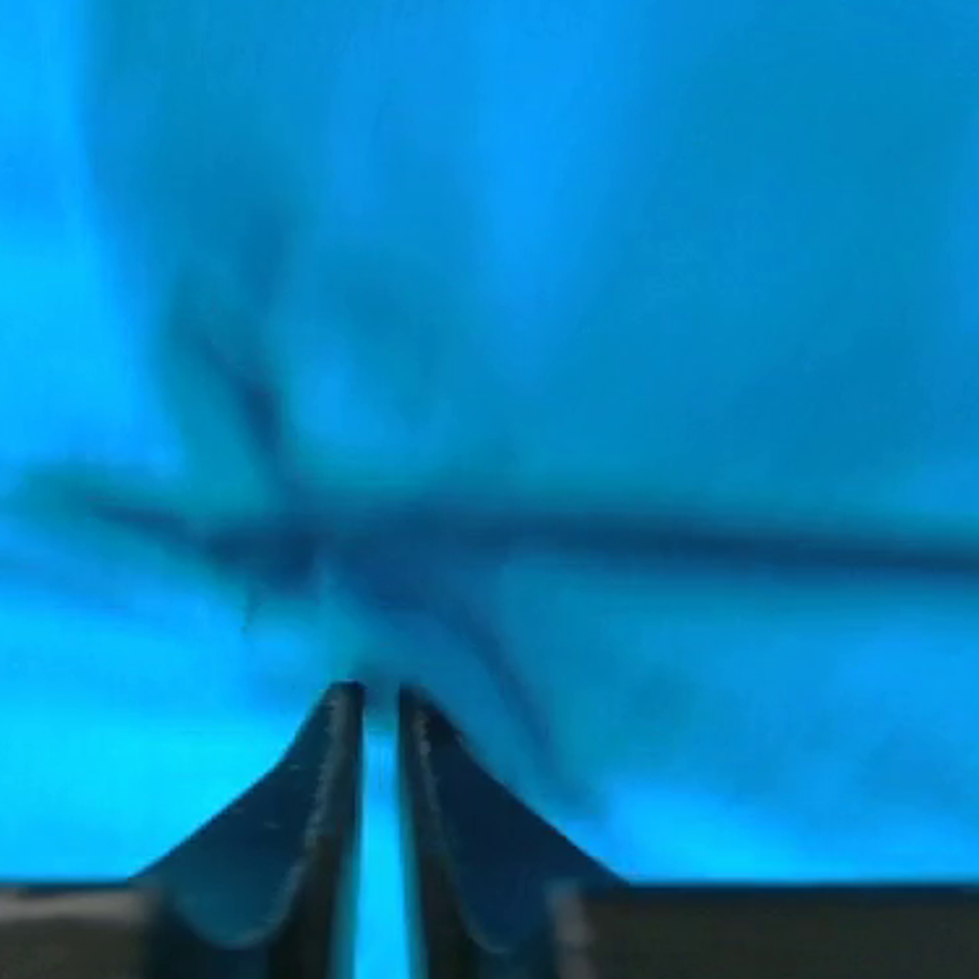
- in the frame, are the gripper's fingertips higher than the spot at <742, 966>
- Yes.
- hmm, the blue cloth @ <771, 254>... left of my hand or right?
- I'd say right.
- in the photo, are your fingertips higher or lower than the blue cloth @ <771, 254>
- In the photo, the fingertips appear lower than the blue cloth @ <771, 254>.
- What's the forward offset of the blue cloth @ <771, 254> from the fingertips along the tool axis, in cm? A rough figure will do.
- About 1 centimeter along the axis.
